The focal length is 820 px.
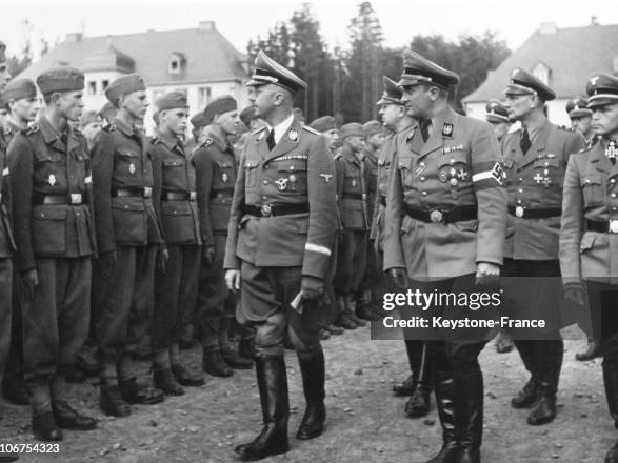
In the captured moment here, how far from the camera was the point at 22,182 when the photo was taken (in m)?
5.96

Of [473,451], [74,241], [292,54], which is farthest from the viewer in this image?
[292,54]

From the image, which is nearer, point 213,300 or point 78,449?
point 78,449

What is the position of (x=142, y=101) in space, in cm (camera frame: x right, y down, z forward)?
(-143, -112, 707)

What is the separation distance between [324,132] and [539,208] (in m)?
5.13

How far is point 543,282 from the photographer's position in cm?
681

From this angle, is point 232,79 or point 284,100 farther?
point 232,79

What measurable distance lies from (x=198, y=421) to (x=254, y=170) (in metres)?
2.07

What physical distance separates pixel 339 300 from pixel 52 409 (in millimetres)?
4970

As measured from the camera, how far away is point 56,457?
18.5ft

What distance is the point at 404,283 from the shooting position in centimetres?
572

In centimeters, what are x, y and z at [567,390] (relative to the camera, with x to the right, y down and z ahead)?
(226, 139, 715)

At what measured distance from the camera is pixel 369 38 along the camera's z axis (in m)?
30.2

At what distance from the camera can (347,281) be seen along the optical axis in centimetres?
1049

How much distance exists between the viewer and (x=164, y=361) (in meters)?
7.31

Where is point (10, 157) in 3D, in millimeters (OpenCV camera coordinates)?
(-2183, -542, 5990)

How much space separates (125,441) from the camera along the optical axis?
5987mm

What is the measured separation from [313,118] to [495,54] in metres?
30.0

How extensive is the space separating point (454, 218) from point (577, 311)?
70.3 inches

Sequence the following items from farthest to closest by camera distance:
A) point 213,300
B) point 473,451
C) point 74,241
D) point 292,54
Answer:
1. point 292,54
2. point 213,300
3. point 74,241
4. point 473,451

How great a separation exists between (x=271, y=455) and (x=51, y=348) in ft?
5.93

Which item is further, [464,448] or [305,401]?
[305,401]

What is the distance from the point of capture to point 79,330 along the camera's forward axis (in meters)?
6.27
